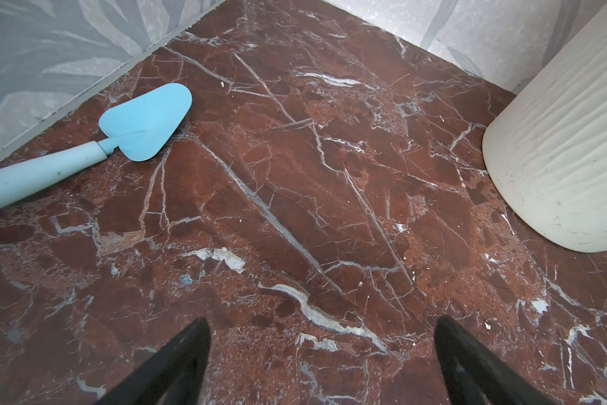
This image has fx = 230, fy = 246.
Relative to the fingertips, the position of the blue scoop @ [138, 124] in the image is higher.
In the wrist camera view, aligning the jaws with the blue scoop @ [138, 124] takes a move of 18.8 cm left and 4.9 cm up.
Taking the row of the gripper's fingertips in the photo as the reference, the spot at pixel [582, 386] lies below it.
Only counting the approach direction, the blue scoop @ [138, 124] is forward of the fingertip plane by 18.5 cm.
